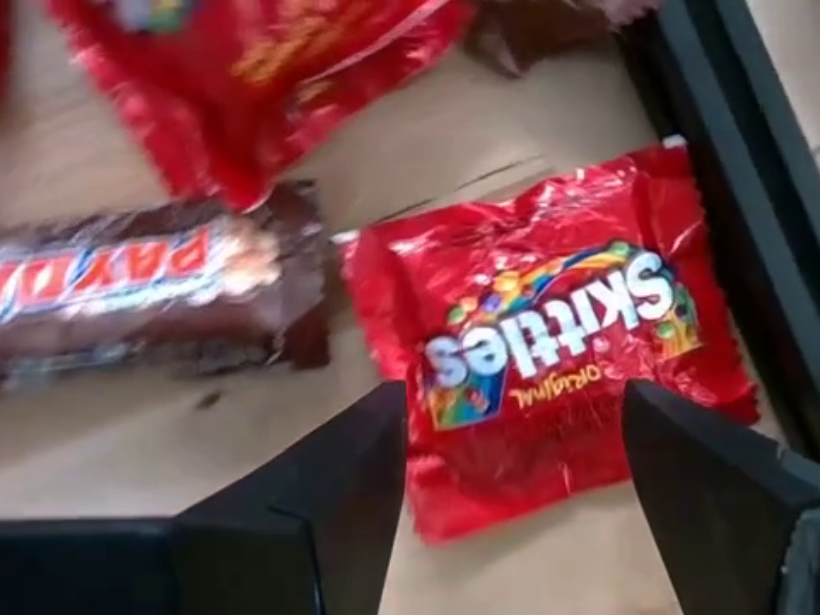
Bucketing x into two bins where bin 0 is the right half, which does the black frame rail at x=697, y=62 fall in, column 0 or column 1?
A: column 0
B: column 1

A

Would a left-to-right scan of this photo reach the black frame rail at x=697, y=62 before the red candy packet at x=535, y=298?
A: yes
B: no

B

